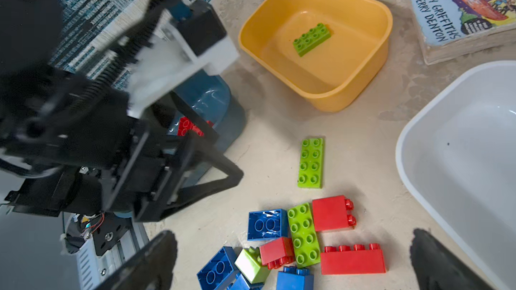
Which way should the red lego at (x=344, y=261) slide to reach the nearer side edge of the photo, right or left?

right

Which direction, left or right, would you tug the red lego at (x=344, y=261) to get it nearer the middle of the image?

left

